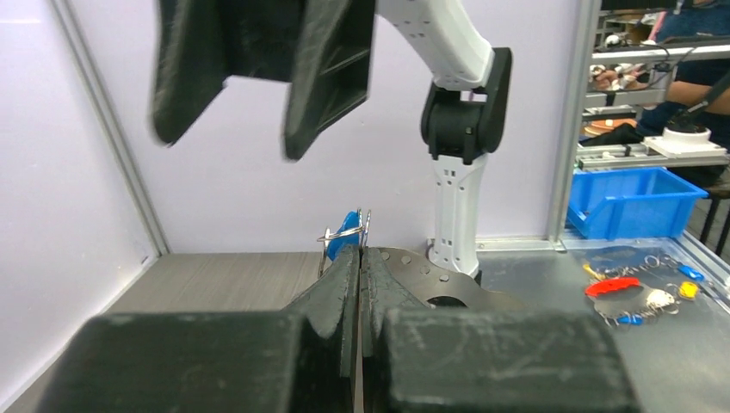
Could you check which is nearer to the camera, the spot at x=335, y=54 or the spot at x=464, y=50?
spot at x=335, y=54
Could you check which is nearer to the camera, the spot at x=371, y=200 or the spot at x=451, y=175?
spot at x=451, y=175
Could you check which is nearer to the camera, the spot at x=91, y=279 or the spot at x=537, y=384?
spot at x=537, y=384
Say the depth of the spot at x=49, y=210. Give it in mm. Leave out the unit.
725
